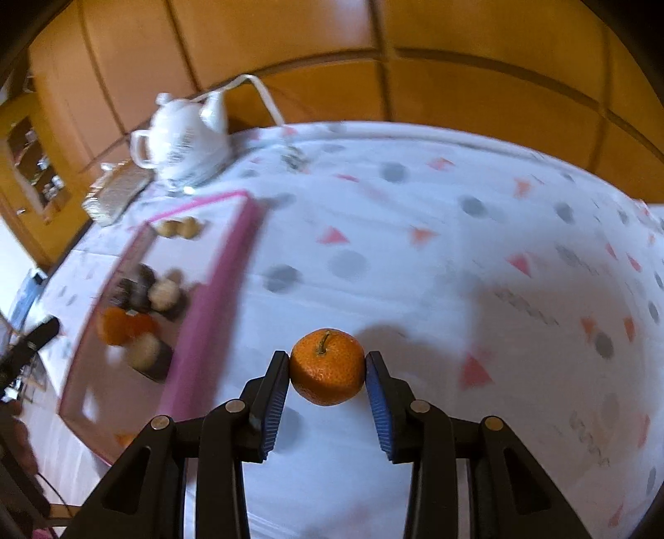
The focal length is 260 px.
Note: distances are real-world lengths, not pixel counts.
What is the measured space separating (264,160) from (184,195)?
156mm

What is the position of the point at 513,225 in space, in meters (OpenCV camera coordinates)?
(0.202, -0.069, 0.217)

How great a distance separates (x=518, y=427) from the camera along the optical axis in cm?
11.3

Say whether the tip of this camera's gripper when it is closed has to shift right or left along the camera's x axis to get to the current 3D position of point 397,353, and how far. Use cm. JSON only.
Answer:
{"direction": "right", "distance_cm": 4.6}

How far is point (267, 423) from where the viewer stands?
0.246 ft

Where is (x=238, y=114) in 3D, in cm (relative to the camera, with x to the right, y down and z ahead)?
(-17.8, -35.3, 40.7)

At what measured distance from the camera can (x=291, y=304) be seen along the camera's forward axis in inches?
7.81

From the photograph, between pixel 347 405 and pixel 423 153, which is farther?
pixel 423 153

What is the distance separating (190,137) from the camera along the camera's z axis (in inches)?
12.66

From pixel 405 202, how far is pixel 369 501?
0.267m

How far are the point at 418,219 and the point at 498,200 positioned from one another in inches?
4.49

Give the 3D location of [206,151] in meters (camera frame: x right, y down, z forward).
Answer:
(-0.205, -0.234, 0.355)

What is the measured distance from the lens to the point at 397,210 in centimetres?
24.9

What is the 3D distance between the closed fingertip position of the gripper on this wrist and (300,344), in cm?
1.9

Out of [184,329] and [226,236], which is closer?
[184,329]

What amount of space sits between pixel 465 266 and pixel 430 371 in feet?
0.333

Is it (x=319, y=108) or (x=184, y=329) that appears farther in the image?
(x=319, y=108)

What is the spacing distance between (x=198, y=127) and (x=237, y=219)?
0.818 ft

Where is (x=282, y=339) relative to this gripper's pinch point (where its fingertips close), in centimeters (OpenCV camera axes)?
(-3.3, 0.0, 5.2)

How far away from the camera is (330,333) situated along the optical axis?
4.79 inches

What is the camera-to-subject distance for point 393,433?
69 millimetres

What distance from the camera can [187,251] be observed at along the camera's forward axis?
269 millimetres

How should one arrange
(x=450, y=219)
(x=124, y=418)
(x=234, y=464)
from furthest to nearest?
(x=450, y=219), (x=124, y=418), (x=234, y=464)

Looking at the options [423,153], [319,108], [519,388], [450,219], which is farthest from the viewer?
[319,108]

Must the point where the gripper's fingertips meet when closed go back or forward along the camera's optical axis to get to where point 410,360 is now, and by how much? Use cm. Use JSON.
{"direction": "forward", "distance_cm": 2.9}

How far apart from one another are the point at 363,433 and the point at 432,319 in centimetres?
9.3

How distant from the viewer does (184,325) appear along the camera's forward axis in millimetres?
201
